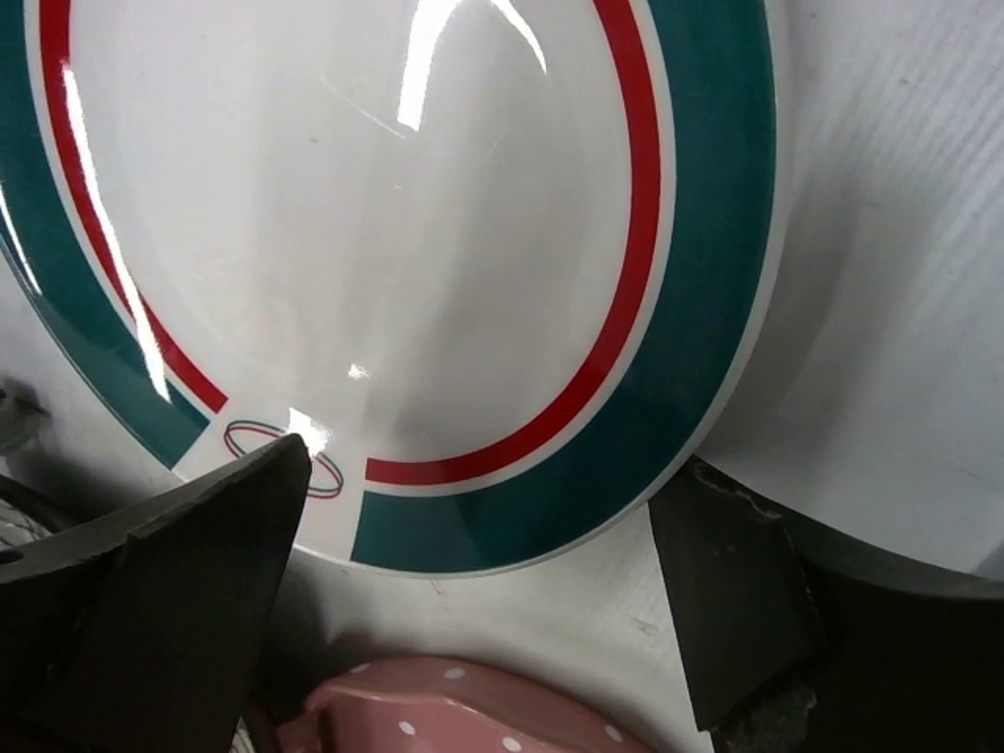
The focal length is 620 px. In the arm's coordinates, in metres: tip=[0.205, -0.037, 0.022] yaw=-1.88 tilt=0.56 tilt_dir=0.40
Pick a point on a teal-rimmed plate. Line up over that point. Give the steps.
Teal-rimmed plate: at (392, 236)
Spot straight below the gripper: (486, 441)
Gap right in the picture ≈ -0.026 m
Gap up in the picture ≈ 0.048 m
Picture right, in the arm's axes = (cos(yaw), sin(yaw)) = (cos(-1.88), sin(-1.88)) = (-0.304, -0.953)
Picture up, in the arm's axes = (-sin(yaw), cos(yaw)) = (0.953, -0.304)
Move = gap right × picture right + gap up × picture up = -0.026 × (-0.304, -0.953) + 0.048 × (0.953, -0.304) = (0.054, 0.010) m
Goal = tip + move = (0.205, -0.037) + (0.054, 0.010) = (0.259, -0.027) m
Length of the move = √(0.054² + 0.010²) = 0.055 m
Already lined up (within 0.02 m)? 0.055 ≥ 0.02, so no
